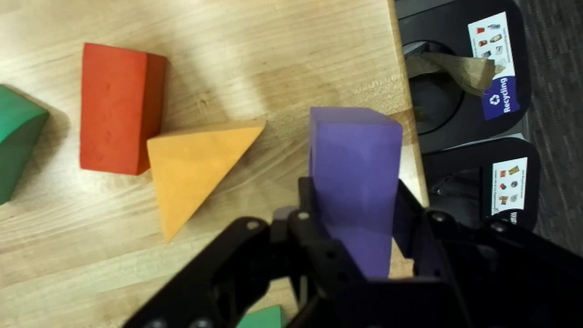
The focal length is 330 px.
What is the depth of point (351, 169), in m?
0.154
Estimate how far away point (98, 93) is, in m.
0.197
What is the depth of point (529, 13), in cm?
119.3
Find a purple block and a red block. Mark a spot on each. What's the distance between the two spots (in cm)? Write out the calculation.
Purple block: pixel (355, 135), depth ~ 15.0 cm
Red block: pixel (124, 73), depth ~ 19.6 cm
Difference across the image ~ 13.3 cm
Depth difference = 19.6 - 15.0 = 4.6 cm
Total distance = sqrt(difference across the image**2 + depth difference**2) = sqrt(13.3**2 + 4.6**2) = 14.1 cm
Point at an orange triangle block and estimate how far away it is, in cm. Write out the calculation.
Pixel: (195, 154)
Opposite edges: (161, 135), (218, 183)
Span in pixels = sqrt((218 - 161)**2 + (183 - 135)**2) = 75 px
Physical span ~ 4.6 cm
Distance = focal length * physical span / span in pixels = 330 * 4.6 / 75 = 20.2 cm
